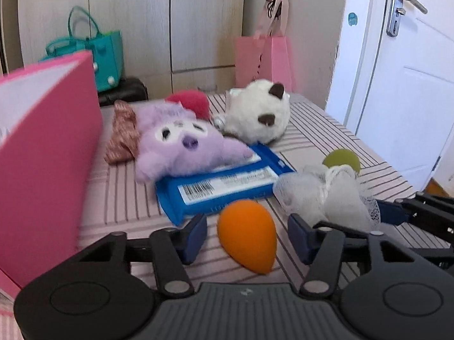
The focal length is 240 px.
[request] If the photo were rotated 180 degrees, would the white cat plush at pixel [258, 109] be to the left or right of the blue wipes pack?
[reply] left
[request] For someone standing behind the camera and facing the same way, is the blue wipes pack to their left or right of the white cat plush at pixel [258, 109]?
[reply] left
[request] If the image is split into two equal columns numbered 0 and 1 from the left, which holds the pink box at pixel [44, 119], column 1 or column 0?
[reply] column 0
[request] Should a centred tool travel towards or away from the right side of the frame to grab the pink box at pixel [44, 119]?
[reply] away from
